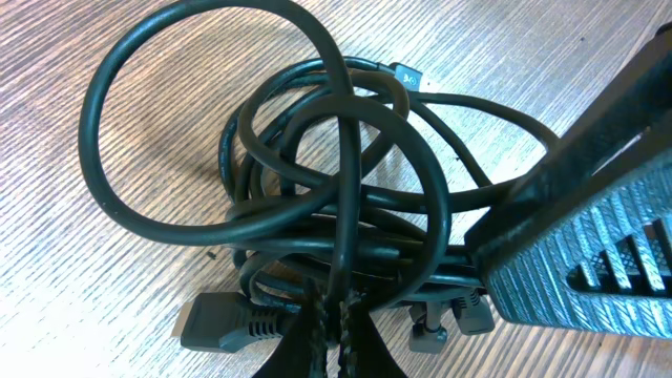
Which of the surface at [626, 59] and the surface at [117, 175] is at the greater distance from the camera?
The surface at [626, 59]
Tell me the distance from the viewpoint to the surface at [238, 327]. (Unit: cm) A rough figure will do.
13 centimeters
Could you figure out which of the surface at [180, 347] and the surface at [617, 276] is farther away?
The surface at [180, 347]
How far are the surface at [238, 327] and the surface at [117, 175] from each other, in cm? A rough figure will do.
8 centimeters
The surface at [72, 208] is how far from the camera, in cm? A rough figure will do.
14 centimeters
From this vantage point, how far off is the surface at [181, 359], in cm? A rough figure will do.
14 centimeters
